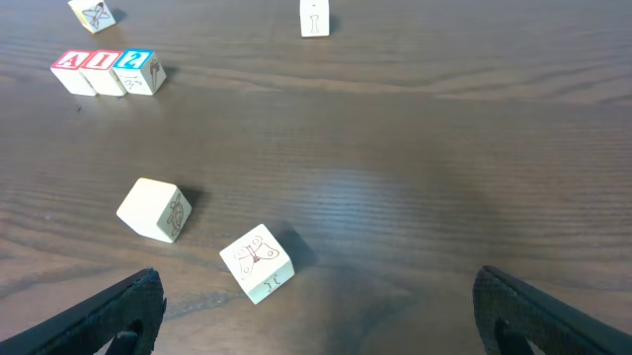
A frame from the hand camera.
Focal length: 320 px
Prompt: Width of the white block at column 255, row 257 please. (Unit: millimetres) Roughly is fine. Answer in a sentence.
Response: The width of the white block at column 255, row 257 is 29 millimeters.

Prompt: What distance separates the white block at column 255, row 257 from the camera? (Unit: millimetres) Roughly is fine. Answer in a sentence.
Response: From the viewpoint of this photo, the white block at column 255, row 257 is 180 millimeters away.

